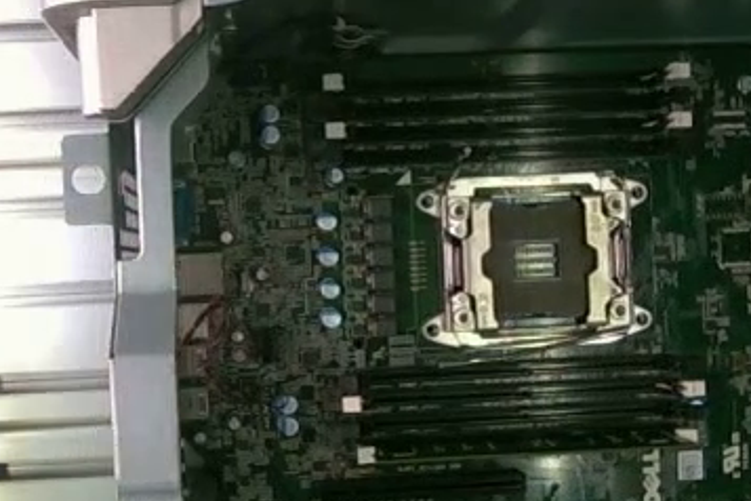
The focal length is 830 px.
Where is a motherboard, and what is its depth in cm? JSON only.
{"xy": [510, 318], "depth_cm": 36.0}
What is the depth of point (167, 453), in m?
0.210
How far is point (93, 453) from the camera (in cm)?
37.9
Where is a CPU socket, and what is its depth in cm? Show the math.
Pixel: (533, 245)
Edge pixels: (442, 263), (629, 257)
Size in pixels = sqrt((629 - 442)**2 + (263 - 257)**2) = 187 px
True size ~ 8.3 cm
Distance = focal length * true size / size in pixels = 830 * 8.3 / 187 = 36.8 cm
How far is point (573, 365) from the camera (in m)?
0.362
